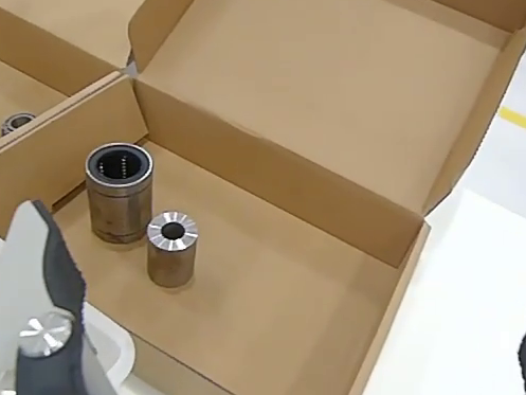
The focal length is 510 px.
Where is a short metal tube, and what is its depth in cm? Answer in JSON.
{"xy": [121, 166], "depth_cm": 41.5}
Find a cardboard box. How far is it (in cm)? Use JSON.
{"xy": [327, 54], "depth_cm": 48.4}
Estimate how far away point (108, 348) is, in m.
0.279
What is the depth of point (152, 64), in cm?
49.2
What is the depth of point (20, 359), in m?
0.080
